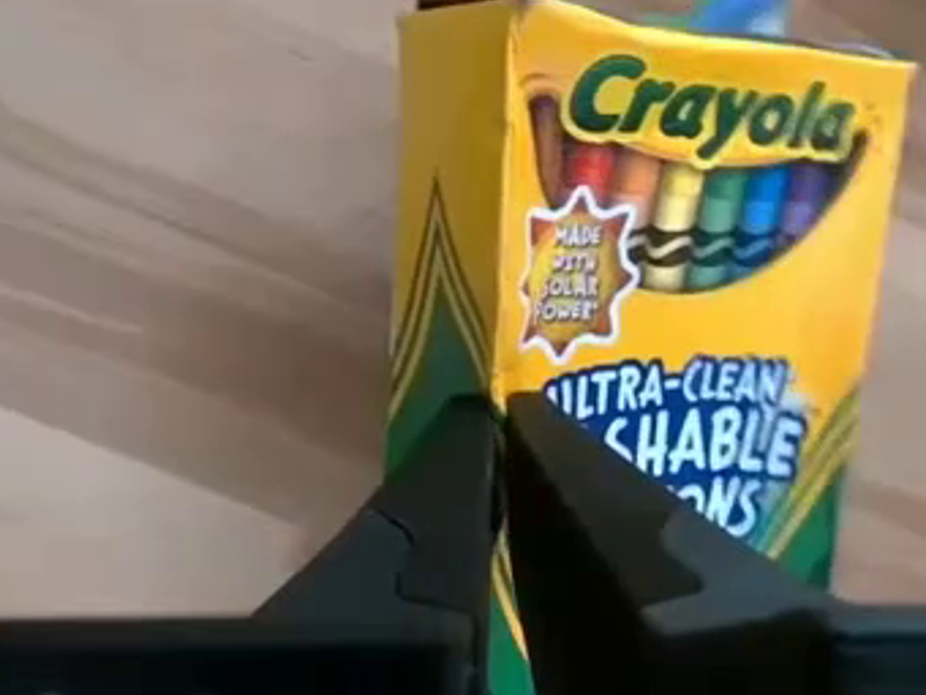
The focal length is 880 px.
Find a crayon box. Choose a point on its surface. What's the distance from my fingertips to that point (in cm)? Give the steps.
Where the fingertips would meet: at (505, 428), depth ≈ 10.9 cm
Crayon box: at (649, 170), depth ≈ 10.6 cm
Ahead = object depth - fingertip depth = 10.6 - 10.9 = -0.3 cm
Right of the fingertips ≈ 1.7 cm
Down from the fingertips ≈ -3.1 cm
Distance = √(ahead² + right² + down²) = √((-0.3)² + 1.7² + (-3.1)²) = 3.5 cm
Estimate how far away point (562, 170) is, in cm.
10.2
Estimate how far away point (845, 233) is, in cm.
11.9
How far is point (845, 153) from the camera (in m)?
0.116
